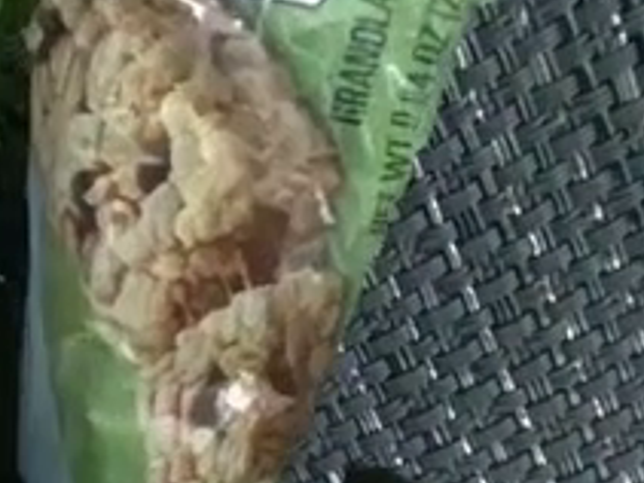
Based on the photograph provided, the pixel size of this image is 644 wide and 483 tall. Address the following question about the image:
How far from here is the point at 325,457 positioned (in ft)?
0.37

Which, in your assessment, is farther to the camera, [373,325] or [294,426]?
[373,325]

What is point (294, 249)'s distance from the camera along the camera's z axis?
75mm

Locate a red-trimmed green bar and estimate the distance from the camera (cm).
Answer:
[193, 267], 7.3 cm

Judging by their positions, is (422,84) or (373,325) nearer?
(422,84)

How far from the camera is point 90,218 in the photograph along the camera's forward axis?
7.3 centimetres

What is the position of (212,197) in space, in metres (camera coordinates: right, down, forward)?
(-0.008, -0.003, 0.072)

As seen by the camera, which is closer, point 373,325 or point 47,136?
point 47,136

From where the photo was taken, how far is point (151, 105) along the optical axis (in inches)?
2.80

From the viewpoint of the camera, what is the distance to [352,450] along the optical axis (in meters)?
0.11

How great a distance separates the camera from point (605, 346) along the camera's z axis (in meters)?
0.11

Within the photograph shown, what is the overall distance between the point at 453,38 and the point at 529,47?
0.085ft

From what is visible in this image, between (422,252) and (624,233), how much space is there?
0.02 metres

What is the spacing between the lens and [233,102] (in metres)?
0.07

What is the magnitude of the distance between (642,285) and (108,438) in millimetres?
61

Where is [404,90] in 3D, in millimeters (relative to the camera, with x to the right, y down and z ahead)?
(6, -11, 77)

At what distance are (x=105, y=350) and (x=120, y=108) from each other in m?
0.02

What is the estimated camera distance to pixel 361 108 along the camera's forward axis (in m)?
0.08
